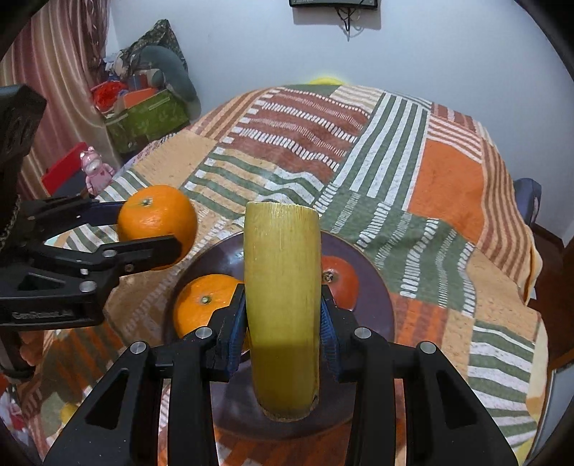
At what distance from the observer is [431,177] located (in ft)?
0.808

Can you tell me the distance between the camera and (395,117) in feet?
1.047

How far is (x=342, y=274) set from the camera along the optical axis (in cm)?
14.9

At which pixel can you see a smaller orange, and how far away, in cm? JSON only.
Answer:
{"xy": [203, 305], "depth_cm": 13.8}

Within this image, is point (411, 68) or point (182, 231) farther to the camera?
point (411, 68)

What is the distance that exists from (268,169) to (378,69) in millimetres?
960

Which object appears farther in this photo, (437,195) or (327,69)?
(327,69)

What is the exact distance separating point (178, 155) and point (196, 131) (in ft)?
0.192

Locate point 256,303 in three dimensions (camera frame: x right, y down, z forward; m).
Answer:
(-0.010, 0.028, 0.091)

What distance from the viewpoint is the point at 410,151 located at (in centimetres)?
27.9

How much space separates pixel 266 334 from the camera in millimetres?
87

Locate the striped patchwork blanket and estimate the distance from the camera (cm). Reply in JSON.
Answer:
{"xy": [441, 186], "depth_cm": 23.4}

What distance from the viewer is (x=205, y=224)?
26.8 cm

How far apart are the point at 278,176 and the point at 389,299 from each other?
20.7 centimetres

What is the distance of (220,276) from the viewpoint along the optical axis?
6.23 inches

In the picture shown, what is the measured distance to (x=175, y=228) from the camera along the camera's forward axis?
0.130 metres

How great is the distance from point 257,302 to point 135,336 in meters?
0.179

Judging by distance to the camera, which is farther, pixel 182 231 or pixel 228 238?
pixel 228 238

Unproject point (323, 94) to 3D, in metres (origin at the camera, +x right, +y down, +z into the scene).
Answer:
(0.082, -0.270, 0.348)

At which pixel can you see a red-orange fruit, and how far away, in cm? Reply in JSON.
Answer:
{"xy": [341, 280], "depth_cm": 14.7}
